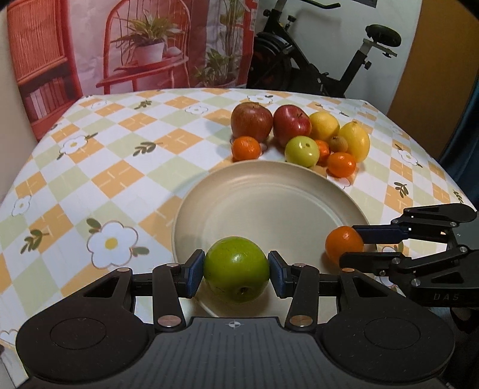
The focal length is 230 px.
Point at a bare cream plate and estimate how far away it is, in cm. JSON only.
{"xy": [269, 203], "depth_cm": 23.7}
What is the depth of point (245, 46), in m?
1.068
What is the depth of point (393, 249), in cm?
20.8
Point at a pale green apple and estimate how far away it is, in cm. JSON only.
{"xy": [301, 151], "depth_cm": 26.5}
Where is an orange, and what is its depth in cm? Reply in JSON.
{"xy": [343, 243], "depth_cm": 16.9}
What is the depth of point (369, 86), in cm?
111.6
